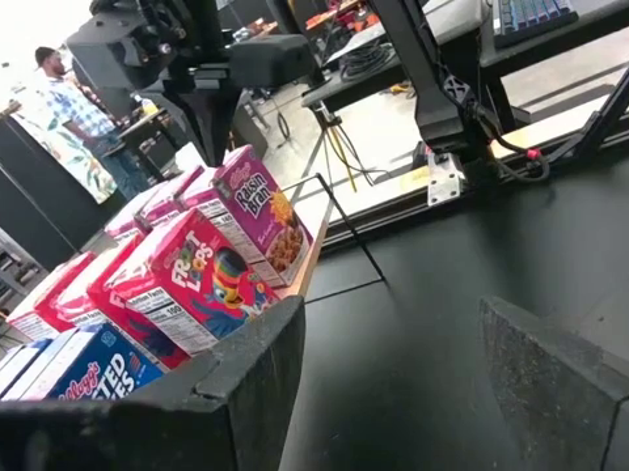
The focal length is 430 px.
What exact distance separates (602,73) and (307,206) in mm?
2717

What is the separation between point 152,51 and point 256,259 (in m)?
0.188

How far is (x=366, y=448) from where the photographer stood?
0.395 meters

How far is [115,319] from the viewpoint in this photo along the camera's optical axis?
1.037ft

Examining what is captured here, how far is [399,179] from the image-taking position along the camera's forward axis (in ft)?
2.539

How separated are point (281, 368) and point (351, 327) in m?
0.469

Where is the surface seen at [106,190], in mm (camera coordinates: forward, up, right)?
(5104, 519, -2373)

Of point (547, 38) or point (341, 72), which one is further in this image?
point (341, 72)

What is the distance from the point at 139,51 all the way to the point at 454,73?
824 millimetres

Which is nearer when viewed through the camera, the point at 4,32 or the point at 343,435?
the point at 343,435

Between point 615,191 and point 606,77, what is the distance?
2477 mm

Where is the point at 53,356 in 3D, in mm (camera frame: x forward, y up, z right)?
(233, -64, -136)

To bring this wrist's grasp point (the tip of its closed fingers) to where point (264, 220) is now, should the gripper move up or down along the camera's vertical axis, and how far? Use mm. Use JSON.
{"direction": "up", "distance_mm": 34}

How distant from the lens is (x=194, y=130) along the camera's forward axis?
1.172ft

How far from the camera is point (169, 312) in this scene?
0.293 m

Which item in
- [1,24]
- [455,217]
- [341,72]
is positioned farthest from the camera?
[1,24]

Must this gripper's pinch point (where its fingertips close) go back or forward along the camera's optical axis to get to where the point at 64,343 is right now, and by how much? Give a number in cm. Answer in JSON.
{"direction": "forward", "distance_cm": 13.0}

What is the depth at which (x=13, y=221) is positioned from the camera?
14.782ft

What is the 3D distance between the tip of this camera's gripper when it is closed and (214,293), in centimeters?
22.7

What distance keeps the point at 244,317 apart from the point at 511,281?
0.296 metres

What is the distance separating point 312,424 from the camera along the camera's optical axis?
45.3 cm

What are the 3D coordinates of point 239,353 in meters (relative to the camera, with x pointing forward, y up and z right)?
(0.072, -0.020, -0.012)

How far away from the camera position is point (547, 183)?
0.542 meters

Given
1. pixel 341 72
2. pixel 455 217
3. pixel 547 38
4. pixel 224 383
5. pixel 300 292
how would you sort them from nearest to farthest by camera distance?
pixel 224 383 < pixel 300 292 < pixel 455 217 < pixel 547 38 < pixel 341 72

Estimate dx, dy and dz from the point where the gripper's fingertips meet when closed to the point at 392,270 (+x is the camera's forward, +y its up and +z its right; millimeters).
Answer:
(473, -28, 88)

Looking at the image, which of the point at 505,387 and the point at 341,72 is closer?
the point at 505,387

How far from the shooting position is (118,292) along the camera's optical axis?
29.3 centimetres
